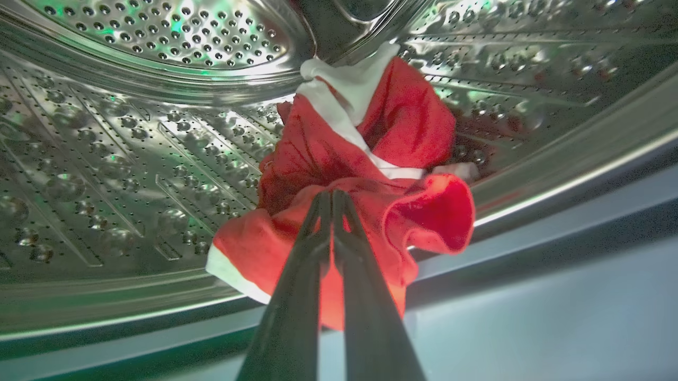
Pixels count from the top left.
Range to pixel (471, 267)? Tell me briefly. -> 153 mm, roughly.
From the camera, how far is pixel (349, 32)? Tell me briefly. -> Looks like 347 mm.
Estimate the camera's range to pixel (617, 166). Tell me briefly. -> That's 116 mm.
Pixel (589, 295) — depth? Tell me briefly. -> Roughly 119 mm.
Please verify whether the lens is less than 60 mm from pixel (569, 203). -> No
